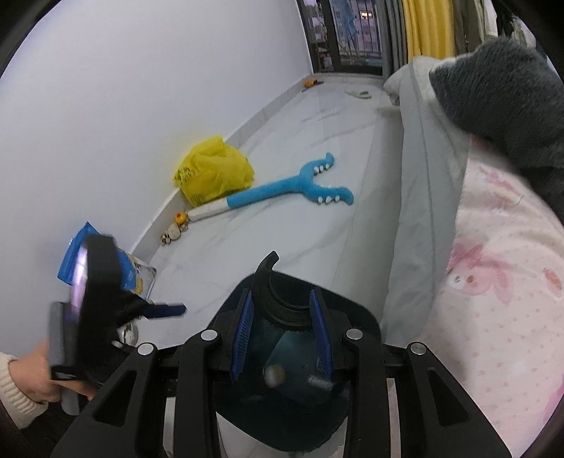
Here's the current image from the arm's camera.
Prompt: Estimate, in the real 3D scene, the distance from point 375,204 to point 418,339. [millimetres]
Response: 630mm

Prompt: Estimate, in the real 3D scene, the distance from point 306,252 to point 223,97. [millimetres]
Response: 892mm

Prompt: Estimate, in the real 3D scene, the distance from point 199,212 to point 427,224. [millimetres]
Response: 793mm

